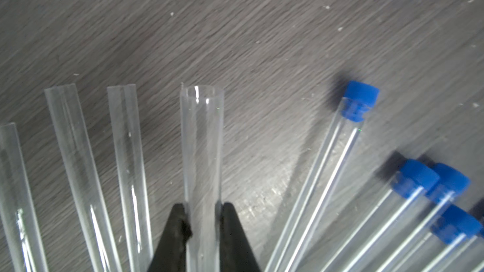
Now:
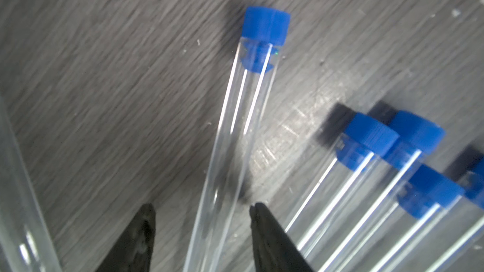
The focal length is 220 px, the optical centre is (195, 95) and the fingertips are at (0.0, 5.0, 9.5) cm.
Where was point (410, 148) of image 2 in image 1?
[446, 189]
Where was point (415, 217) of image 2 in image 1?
[445, 243]
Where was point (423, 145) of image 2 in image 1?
[456, 188]
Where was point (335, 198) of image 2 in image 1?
[390, 219]
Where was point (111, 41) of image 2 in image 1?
[259, 85]
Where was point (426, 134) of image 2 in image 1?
[458, 180]
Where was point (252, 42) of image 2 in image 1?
[353, 101]
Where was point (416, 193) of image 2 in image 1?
[448, 225]
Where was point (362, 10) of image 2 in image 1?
[417, 93]
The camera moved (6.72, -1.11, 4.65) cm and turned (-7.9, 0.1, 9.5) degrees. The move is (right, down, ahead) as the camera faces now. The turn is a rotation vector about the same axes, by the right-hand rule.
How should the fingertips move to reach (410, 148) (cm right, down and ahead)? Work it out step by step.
Same point in image 1: (446, 189)
Lens distortion: small
With the camera's turn undone = (446, 189) rotated by (7.9, -0.1, -9.5) degrees = (446, 115)
Parallax in x = 446 - 410 = 36 px
Pixels from centre = 446 - 195 = 251 px
Depth = (focal length * move right - pixels from centre * move ahead) / parallax = (220 * 6.72 - 251 * 4.65) / 36 = (1478.4 - 1167.15) / 36 = 311.25 / 36 = 8.6 cm
Right of the camera = (x - centre x) * depth / focal length = (410 - 195) * 8.6 / 220 = 8.4 cm
Down from the camera = (y - centre y) * depth / focal length = (148 - 95) * 8.6 / 220 = 2.1 cm
Offset = (right, down, depth) - fingertips = (8.4, 2.1, 8.6) - (0.0, 5.0, 9.5) = (8.4, -2.9, -0.9) cm
Between the fingers? no
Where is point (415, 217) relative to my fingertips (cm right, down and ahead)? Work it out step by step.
Same point in image 1: (445, 243)
Lens distortion: small
With the camera's turn undone = (445, 243) rotated by (7.9, -0.1, -9.5) degrees = (445, 163)
Parallax in y = 163 - 217 = -54 px
Pixels from centre = 163 - 95 = 68 px
Depth = (focal length * move down - pixels from centre * move ahead) / parallax = (220 * (-1.11) - 68 * 4.65) / (-54) = (-244.2 - 316.2) / (-54) = -560.4 / (-54) = 10.4 cm
Right of the camera ≈ 10.4 cm
Down from the camera ≈ 5.4 cm
Offset = (right, down, depth) - fingertips = (10.4, 5.4, 10.4) - (0.0, 5.0, 9.5) = (10.4, 0.4, 0.9) cm
Between the fingers? no
